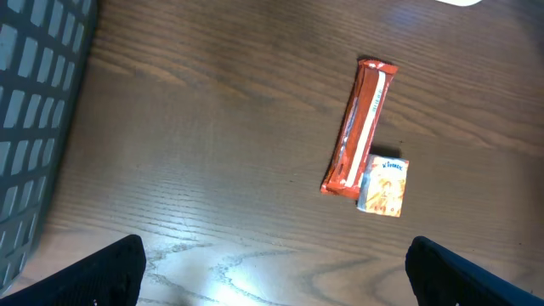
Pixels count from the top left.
### Exercise: find the lateral displacement from the fingertips to the orange-and-white packet at (342, 181). (Unit: millimeters) Format: JSON Count right as positive.
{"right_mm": 88}

### What is the forward (approach-axis) distance from the jaw tips to the orange-and-white packet at (342, 181)? (Unit: millimeters) Format: JSON
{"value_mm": 228}

